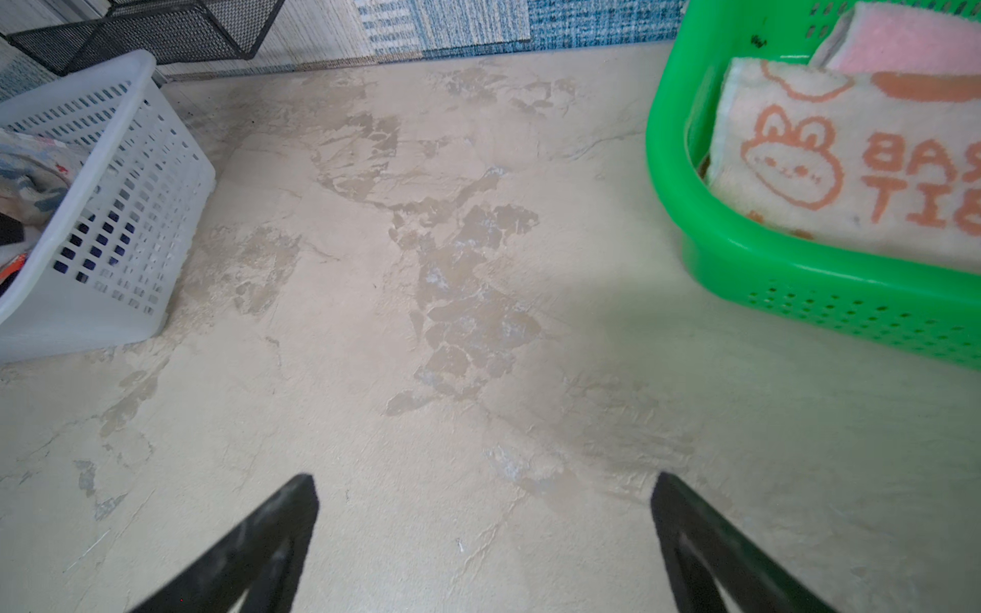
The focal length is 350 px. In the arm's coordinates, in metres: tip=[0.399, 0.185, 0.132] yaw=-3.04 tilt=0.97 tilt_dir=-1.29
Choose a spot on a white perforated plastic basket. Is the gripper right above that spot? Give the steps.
White perforated plastic basket: pixel (87, 297)
Going straight down, the gripper lands at: (533, 496)
Error right in the image ≈ -0.312 m
Error up in the image ≈ 0.125 m
Image right, in the arm's axes = (cos(yaw), sin(yaw)) = (cos(-3.04), sin(-3.04)) = (-0.995, -0.101)
Image up, in the arm's axes = (-sin(yaw), cos(yaw)) = (0.101, -0.995)
Move = error right × image right + error up × image up = -0.312 × (-0.995, -0.101) + 0.125 × (0.101, -0.995) = (0.323, -0.093) m
Goal = tip + move = (0.399, 0.185) + (0.323, -0.093) = (0.722, 0.092) m
Distance to move = √(0.323² + (-0.093)²) = 0.336 m
Lined up (within 0.02 m)? 0.336 ≥ 0.02, so no
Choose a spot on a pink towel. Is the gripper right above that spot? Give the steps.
Pink towel: pixel (884, 37)
Going straight down, the gripper lands at: (533, 496)
Error right in the image ≈ 0.235 m
Error up in the image ≈ 0.227 m
Image right, in the arm's axes = (cos(yaw), sin(yaw)) = (cos(-3.04), sin(-3.04)) = (-0.995, -0.101)
Image up, in the arm's axes = (-sin(yaw), cos(yaw)) = (0.101, -0.995)
Move = error right × image right + error up × image up = 0.235 × (-0.995, -0.101) + 0.227 × (0.101, -0.995) = (-0.211, -0.250) m
Goal = tip + move = (0.399, 0.185) + (-0.211, -0.250) = (0.188, -0.065) m
Distance to move = √((-0.211)² + (-0.250)²) = 0.327 m
Lined up (within 0.02 m)? 0.327 ≥ 0.02, so no
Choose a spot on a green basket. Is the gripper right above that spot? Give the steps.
Green basket: pixel (866, 282)
Going straight down, the gripper lands at: (533, 496)
Error right in the image ≈ 0.120 m
Error up in the image ≈ 0.054 m
Image right, in the arm's axes = (cos(yaw), sin(yaw)) = (cos(-3.04), sin(-3.04)) = (-0.995, -0.101)
Image up, in the arm's axes = (-sin(yaw), cos(yaw)) = (0.101, -0.995)
Move = error right × image right + error up × image up = 0.120 × (-0.995, -0.101) + 0.054 × (0.101, -0.995) = (-0.114, -0.066) m
Goal = tip + move = (0.399, 0.185) + (-0.114, -0.066) = (0.285, 0.119) m
Distance to move = √((-0.114)² + (-0.066)²) = 0.132 m
Lined up (within 0.02 m)? 0.132 ≥ 0.02, so no
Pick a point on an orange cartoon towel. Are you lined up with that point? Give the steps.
Orange cartoon towel: pixel (846, 158)
Going straight down, the gripper lands at: (533, 496)
Error right in the image ≈ 0.178 m
Error up in the image ≈ 0.142 m
Image right, in the arm's axes = (cos(yaw), sin(yaw)) = (cos(-3.04), sin(-3.04)) = (-0.995, -0.101)
Image up, in the arm's axes = (-sin(yaw), cos(yaw)) = (0.101, -0.995)
Move = error right × image right + error up × image up = 0.178 × (-0.995, -0.101) + 0.142 × (0.101, -0.995) = (-0.163, -0.159) m
Goal = tip + move = (0.399, 0.185) + (-0.163, -0.159) = (0.236, 0.026) m
Distance to move = √((-0.163)² + (-0.159)²) = 0.228 m
Lined up (within 0.02 m)? 0.228 ≥ 0.02, so no
